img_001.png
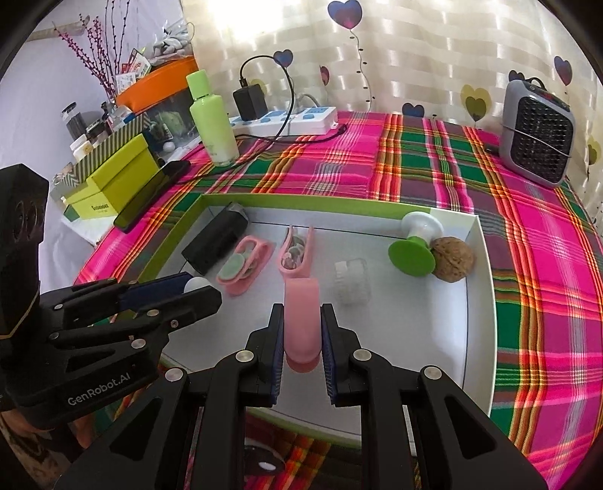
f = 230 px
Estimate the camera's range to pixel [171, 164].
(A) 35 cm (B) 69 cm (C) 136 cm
(A) 35 cm
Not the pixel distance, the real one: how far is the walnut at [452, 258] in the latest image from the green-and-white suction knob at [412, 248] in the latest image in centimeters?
3 cm
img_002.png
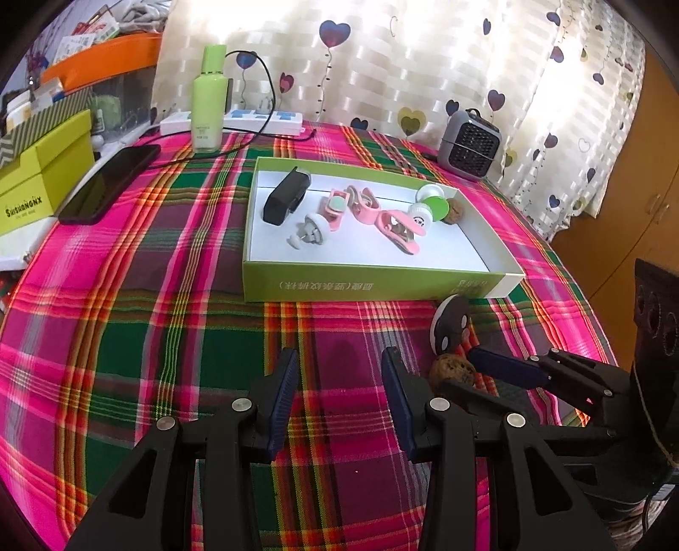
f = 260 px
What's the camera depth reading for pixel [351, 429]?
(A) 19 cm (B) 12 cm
(B) 12 cm
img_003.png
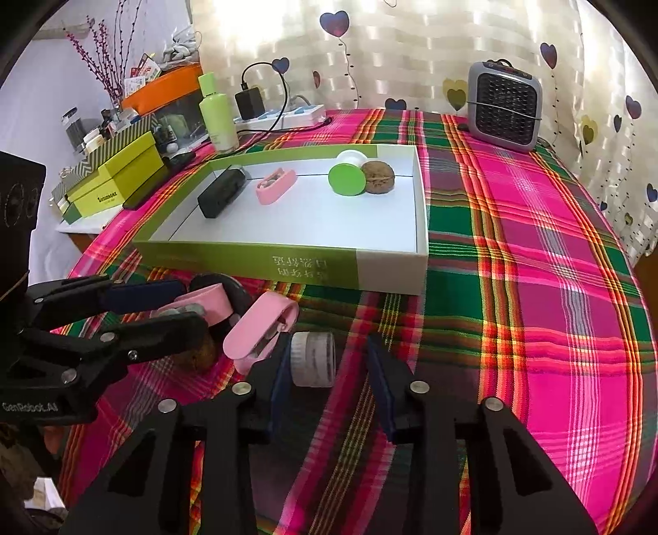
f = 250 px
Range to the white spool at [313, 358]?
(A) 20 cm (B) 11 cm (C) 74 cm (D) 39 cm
(B) 11 cm
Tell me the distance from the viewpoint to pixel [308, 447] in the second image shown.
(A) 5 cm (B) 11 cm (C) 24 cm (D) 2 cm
(B) 11 cm
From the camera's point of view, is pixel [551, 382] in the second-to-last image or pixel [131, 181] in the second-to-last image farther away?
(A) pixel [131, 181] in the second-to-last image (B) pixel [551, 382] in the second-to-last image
(A) pixel [131, 181] in the second-to-last image
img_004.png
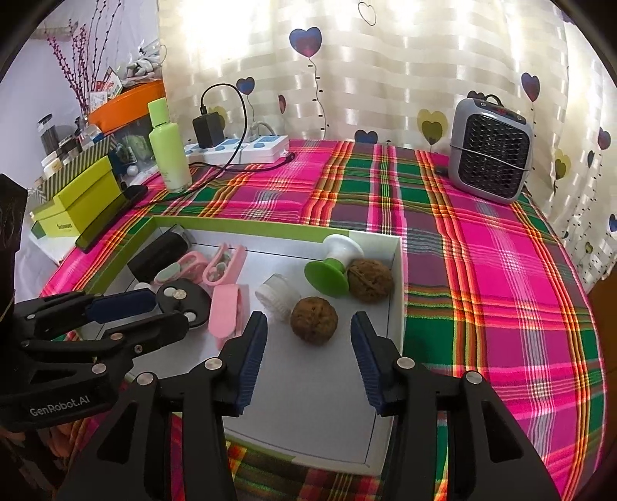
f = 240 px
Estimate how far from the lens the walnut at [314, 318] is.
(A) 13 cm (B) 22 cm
(A) 13 cm
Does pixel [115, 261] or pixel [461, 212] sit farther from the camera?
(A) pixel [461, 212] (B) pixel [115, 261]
(A) pixel [461, 212]
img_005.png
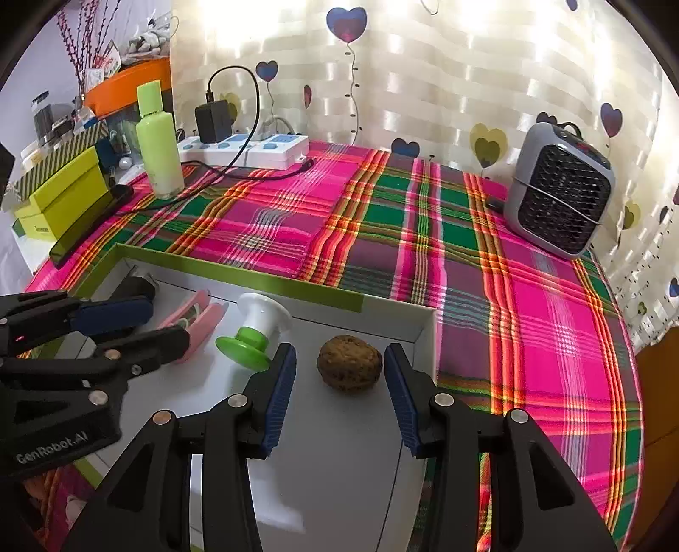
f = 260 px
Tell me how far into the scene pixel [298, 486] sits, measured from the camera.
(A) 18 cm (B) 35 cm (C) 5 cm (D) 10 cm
(D) 10 cm
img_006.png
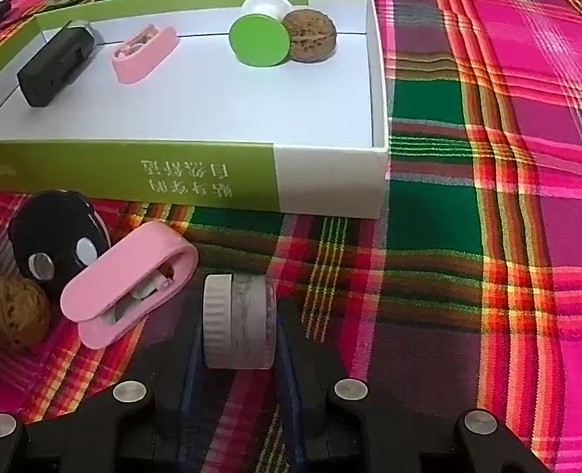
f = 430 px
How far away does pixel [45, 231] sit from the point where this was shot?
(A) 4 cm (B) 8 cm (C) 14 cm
(C) 14 cm
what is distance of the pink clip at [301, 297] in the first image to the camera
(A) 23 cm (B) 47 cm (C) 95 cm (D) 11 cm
(D) 11 cm
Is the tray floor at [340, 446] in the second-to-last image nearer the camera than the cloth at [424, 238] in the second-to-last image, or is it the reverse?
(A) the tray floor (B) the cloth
(A) the tray floor
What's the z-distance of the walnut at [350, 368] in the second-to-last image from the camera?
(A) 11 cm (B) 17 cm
(A) 11 cm
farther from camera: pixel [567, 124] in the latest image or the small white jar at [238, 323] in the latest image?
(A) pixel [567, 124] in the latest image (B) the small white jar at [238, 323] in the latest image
(A) pixel [567, 124] in the latest image
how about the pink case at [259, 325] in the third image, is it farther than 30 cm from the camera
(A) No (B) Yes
(A) No
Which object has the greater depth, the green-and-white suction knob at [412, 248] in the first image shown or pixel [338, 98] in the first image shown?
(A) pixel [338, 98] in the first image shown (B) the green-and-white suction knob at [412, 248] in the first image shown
(A) pixel [338, 98] in the first image shown
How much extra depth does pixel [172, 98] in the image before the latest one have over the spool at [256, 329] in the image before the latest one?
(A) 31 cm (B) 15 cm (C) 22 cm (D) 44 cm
(C) 22 cm
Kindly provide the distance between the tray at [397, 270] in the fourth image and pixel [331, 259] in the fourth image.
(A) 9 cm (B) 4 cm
(B) 4 cm
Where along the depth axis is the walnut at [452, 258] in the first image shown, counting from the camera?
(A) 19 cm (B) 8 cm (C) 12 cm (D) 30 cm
(C) 12 cm
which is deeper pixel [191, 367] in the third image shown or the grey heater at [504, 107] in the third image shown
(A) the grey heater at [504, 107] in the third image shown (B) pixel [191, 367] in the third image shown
(A) the grey heater at [504, 107] in the third image shown
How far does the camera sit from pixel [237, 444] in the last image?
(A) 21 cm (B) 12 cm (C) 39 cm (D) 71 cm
(B) 12 cm
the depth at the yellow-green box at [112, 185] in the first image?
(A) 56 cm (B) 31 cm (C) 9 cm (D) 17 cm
(B) 31 cm
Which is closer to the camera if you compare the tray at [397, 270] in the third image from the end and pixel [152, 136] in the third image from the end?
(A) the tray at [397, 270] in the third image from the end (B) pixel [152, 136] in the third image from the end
(A) the tray at [397, 270] in the third image from the end
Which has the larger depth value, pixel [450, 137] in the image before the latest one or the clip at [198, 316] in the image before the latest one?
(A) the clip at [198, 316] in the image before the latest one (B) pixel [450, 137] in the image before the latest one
(B) pixel [450, 137] in the image before the latest one
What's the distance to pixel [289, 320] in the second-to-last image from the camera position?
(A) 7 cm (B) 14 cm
(B) 14 cm
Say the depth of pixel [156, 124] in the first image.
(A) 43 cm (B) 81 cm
(A) 43 cm
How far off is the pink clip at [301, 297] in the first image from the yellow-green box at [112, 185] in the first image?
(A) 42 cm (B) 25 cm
(A) 42 cm
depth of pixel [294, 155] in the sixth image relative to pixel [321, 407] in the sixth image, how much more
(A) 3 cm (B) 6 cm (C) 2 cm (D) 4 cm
(B) 6 cm
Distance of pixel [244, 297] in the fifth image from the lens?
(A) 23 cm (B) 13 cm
(B) 13 cm
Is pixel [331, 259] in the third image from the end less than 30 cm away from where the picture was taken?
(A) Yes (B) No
(A) Yes
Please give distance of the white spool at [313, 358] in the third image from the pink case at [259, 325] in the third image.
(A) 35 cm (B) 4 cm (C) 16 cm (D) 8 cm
(B) 4 cm
